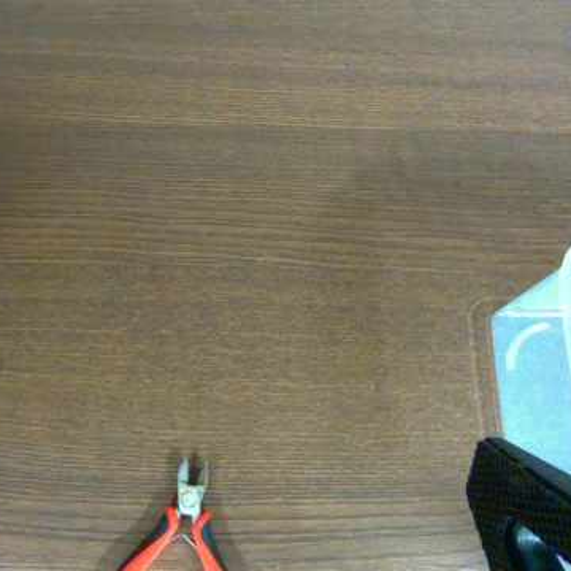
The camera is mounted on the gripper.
How do I reposition the tool tip sideways and up or down so it's aimed at the pliers in cm? Left by 2.2 cm, down by 15.7 cm.
In gripper-forward terms, how far away is the pliers from the tips in cm? 12.6 cm.
